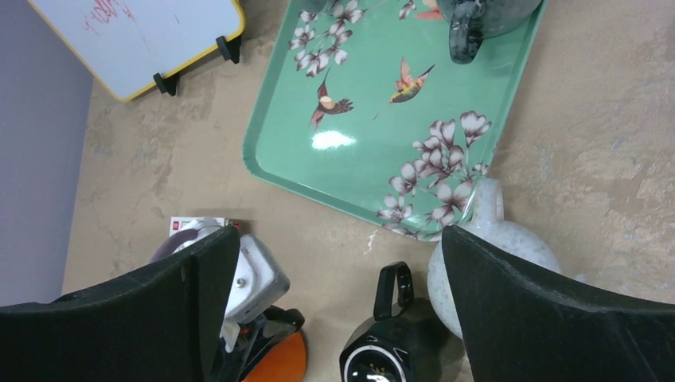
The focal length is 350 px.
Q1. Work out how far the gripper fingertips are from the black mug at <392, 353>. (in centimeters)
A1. 12.9 centimeters

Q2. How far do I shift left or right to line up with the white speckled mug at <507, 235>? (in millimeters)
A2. right 115 millimeters

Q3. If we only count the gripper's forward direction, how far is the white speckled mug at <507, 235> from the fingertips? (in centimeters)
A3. 4.7 centimeters

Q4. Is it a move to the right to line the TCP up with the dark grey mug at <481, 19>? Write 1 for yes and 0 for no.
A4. 1

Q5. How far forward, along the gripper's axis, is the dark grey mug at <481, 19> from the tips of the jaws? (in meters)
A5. 0.212 meters

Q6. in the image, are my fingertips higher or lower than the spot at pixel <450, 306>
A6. higher

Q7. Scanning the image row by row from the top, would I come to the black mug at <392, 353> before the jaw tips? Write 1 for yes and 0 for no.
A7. 0

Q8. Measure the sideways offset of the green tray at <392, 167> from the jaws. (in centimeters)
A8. right 5.3 centimeters

